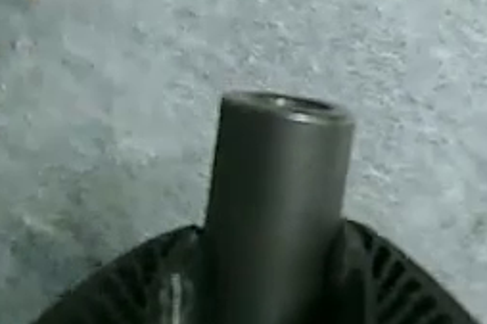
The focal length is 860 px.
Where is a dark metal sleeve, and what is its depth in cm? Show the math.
Position in the image: (271, 231)
Endpoints: (204, 224), (333, 245)
Size in the image = sqrt((333 - 204)**2 + (245 - 224)**2) = 131 px
Actual size ~ 1.9 cm
Distance from the camera = focal length * actual size / size in the image = 860 * 1.9 / 131 = 12.5 cm
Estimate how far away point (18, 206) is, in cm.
22.6
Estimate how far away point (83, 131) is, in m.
0.255
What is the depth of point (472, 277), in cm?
28.1
